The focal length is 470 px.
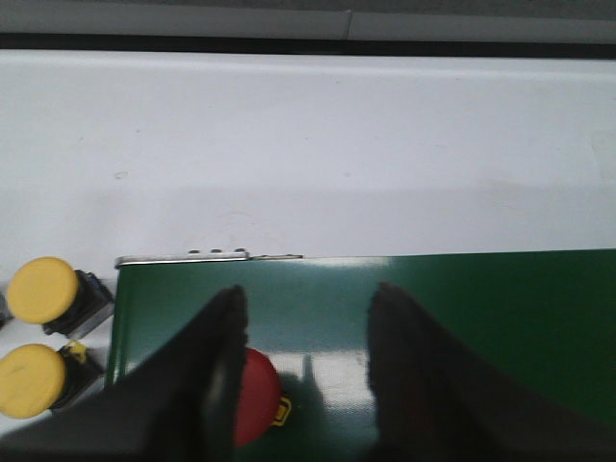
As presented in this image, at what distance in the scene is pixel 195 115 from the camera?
0.40 meters

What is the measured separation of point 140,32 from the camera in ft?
1.32

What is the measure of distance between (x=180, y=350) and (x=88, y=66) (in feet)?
1.27

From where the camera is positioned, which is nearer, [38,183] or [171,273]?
[171,273]

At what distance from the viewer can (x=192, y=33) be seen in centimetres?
40.7

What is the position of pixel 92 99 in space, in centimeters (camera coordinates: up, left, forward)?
(9.1, 17.9, 39.5)

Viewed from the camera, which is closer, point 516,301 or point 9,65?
point 516,301

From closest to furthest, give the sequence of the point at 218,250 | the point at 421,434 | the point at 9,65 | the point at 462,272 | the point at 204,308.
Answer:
the point at 421,434, the point at 204,308, the point at 462,272, the point at 218,250, the point at 9,65

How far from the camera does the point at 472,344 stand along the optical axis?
27.8cm

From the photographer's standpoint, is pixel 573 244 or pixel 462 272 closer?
pixel 462 272

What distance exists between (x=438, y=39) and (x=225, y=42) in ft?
0.62

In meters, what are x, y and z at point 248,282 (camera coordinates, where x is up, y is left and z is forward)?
(-0.044, 0.036, 0.282)

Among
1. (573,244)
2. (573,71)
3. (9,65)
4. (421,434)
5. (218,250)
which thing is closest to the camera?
(421,434)

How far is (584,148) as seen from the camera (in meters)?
0.41

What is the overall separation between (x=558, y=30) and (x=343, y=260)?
29.7cm

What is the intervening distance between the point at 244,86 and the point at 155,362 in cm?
35.2

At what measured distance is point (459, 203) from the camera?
381 mm

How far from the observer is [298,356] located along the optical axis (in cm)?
27.0

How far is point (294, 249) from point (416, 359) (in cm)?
26.9

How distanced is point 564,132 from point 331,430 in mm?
320

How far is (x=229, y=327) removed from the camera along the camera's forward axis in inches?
4.26

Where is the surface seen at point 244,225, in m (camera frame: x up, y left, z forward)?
(-0.012, 0.049, 0.364)

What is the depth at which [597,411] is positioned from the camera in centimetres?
26.8
